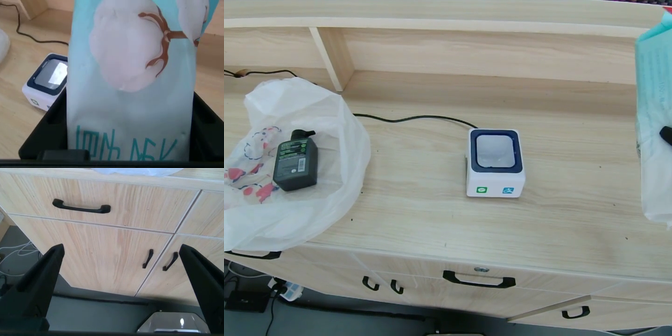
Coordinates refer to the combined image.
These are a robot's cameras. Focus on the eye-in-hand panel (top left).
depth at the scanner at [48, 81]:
28.7 cm.
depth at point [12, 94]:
36.4 cm.
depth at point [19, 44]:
51.6 cm.
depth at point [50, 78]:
29.2 cm.
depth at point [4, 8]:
79.9 cm.
